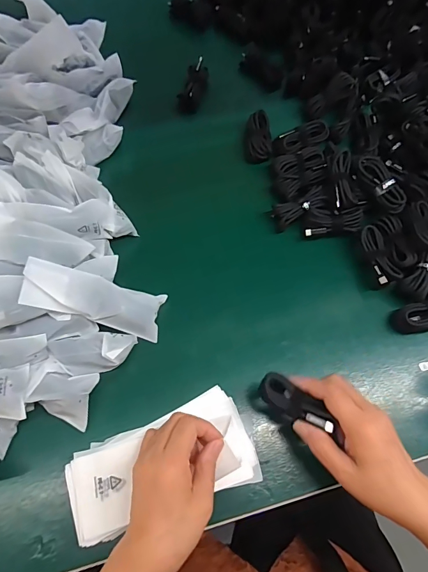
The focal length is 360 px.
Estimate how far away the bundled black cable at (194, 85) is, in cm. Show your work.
Edges: (202, 56), (180, 113)
Physical size ≈ 9.6 cm
Apparent size = √((202 − 180)² + (113 − 56)²) = 61 px
Depth = focal length × physical size / apparent size = 360 × 9.6 / 61 = 56.7 cm
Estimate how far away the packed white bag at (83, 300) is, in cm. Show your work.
Edges: (24, 279), (156, 317)
Physical size ≈ 15.3 cm
Apparent size = √((156 − 24)² + (317 − 279)²) = 137 px
Depth = focal length × physical size / apparent size = 360 × 15.3 / 137 = 40.2 cm
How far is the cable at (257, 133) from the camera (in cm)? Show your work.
Edges: (257, 110), (257, 164)
Physical size ≈ 7.9 cm
Apparent size = 164 − 110 = 54 px
Depth = focal length × physical size / apparent size = 360 × 7.9 / 54 = 52.7 cm
